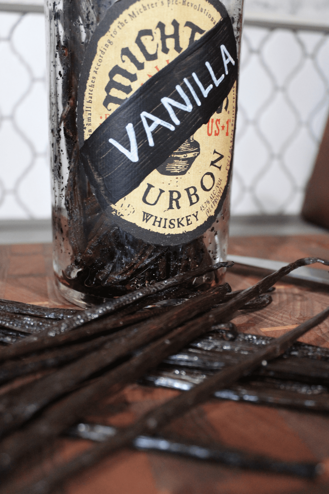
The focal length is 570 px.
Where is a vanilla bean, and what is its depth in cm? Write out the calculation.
Pixel: (201, 451)
Edges: (70, 429), (317, 471)
Size in pixels = √((317 - 70)² + (471 - 429)²) = 251 px
True size ≈ 8.5 cm
Distance = focal length × true size / size in pixels = 570 × 8.5 / 251 = 19.3 cm
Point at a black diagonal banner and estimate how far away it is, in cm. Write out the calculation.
Pixel: (159, 117)
Edges: (93, 187), (234, 38)
Size in pixels = √((234 - 93)² + (187 - 38)²) = 205 px
True size ≈ 10.0 cm
Distance = focal length × true size / size in pixels = 570 × 10.0 / 205 = 27.8 cm
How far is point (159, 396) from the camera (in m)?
0.228
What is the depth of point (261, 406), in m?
0.224
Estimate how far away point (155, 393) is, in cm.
22.9
